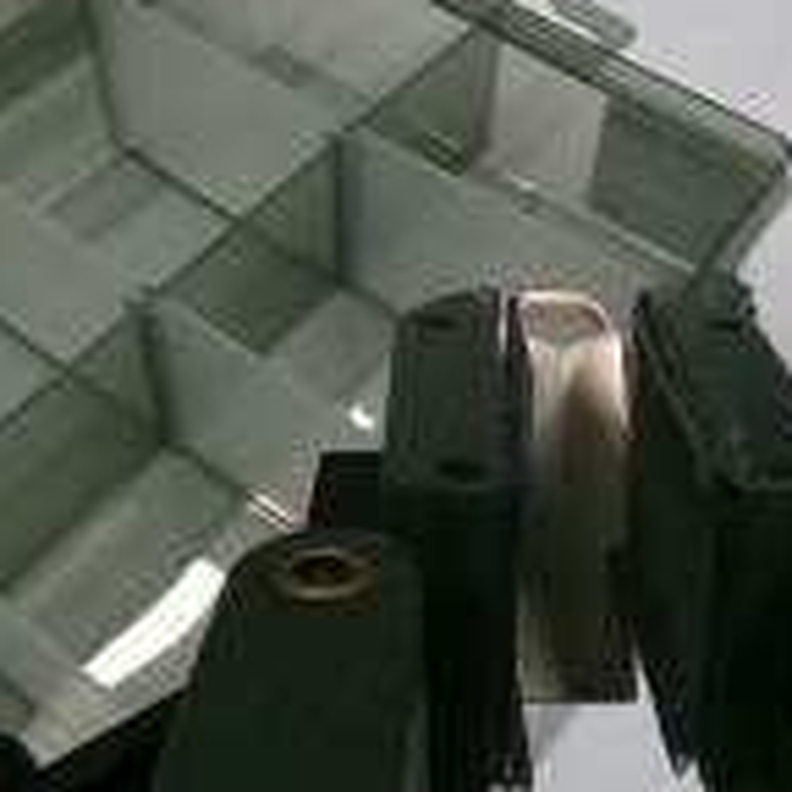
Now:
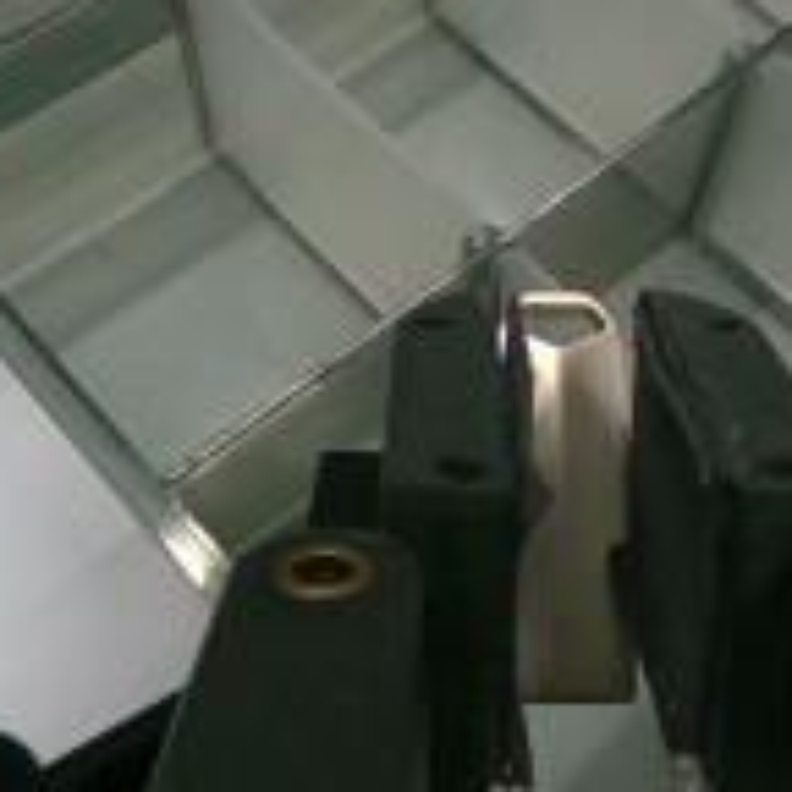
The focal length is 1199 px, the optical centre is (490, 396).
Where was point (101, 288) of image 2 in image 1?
out of view
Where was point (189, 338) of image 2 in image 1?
out of view
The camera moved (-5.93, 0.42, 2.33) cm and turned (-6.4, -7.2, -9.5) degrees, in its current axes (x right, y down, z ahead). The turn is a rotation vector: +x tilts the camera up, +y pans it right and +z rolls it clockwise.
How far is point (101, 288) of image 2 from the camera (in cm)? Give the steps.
Same point in image 1: out of view, so can't triangulate
Depth ≈ 18.4 cm
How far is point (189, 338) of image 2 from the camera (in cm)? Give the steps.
Same point in image 1: out of view, so can't triangulate
Depth ≈ 18.1 cm
